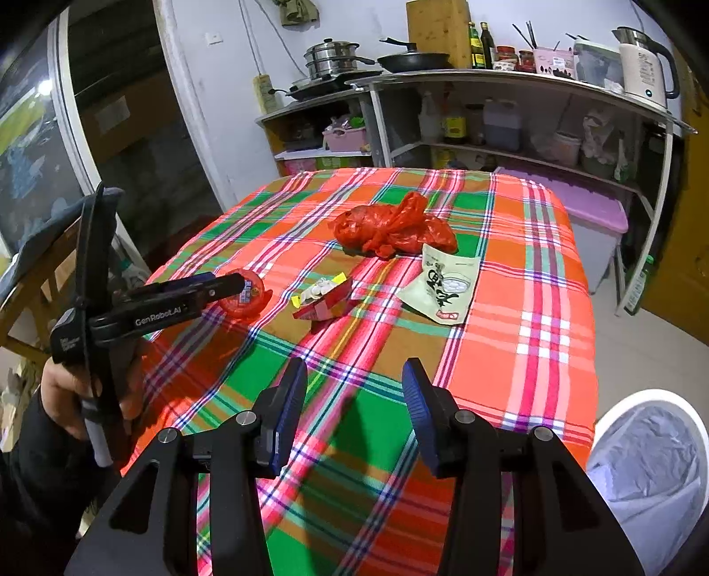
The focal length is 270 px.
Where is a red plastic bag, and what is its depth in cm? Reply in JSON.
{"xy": [380, 228], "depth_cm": 25.1}
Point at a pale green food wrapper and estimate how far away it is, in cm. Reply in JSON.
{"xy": [442, 293], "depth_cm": 21.4}
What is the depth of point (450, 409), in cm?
8.2
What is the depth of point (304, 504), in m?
0.121
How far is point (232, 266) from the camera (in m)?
0.329
